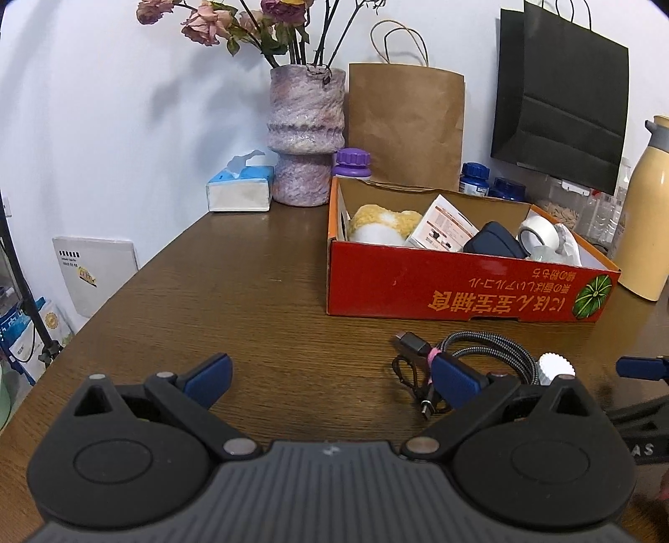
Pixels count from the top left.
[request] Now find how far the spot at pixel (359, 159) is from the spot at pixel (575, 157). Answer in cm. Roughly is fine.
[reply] ~41 cm
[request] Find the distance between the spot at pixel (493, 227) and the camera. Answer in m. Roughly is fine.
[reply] ~0.33 m
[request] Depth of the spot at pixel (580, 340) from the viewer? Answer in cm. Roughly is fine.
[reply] ~25 cm
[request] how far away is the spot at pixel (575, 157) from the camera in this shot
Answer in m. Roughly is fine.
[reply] ~0.41 m
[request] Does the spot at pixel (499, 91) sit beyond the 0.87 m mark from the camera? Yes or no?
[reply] No
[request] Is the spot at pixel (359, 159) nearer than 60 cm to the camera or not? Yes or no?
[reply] Yes
